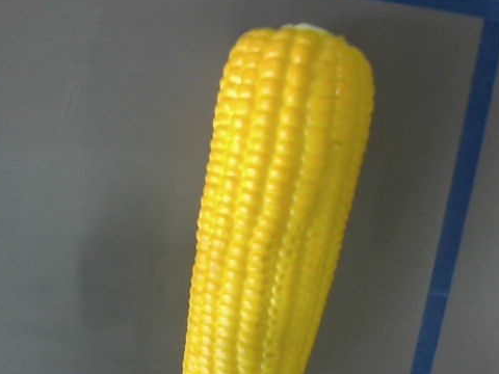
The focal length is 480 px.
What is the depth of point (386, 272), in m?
0.204
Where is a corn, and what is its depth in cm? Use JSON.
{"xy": [296, 94], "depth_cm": 13.8}
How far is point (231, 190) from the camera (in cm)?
15.0
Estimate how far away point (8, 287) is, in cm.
18.9
